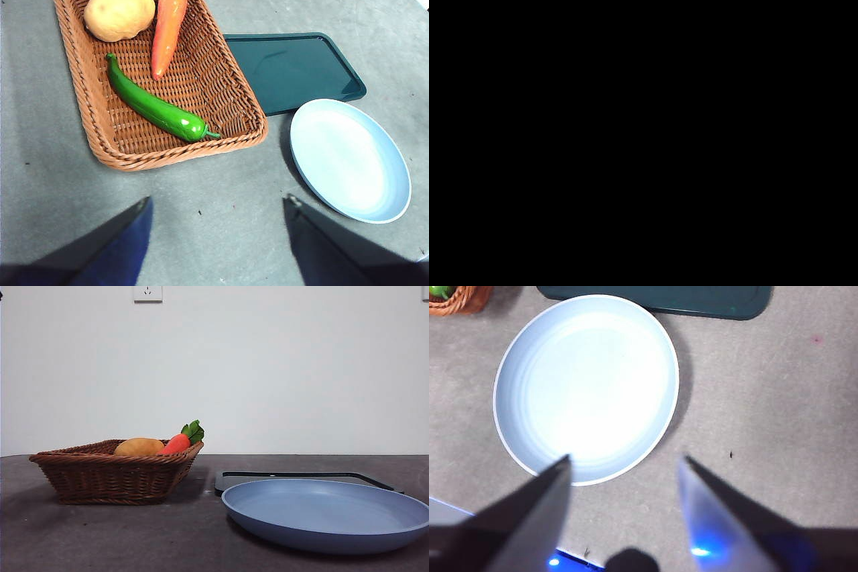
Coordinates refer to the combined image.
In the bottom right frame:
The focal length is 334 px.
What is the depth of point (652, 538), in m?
0.305
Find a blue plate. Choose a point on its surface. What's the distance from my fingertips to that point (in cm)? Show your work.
Where the fingertips would meet: at (628, 477), depth ≈ 12.3 cm
Blue plate: at (587, 387), depth ≈ 36.1 cm
Forward = object depth − fingertip depth = 36.1 − 12.3 = 23.8 cm
Right of the fingertips ≈ -4.2 cm
Down from the fingertips ≈ -4.0 cm
Total distance = √(forward² + right² + down²) = √(23.8² + (-4.2)² + (-4.0)²) = 24.5 cm
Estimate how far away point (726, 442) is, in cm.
30.9
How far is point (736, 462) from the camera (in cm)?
30.2
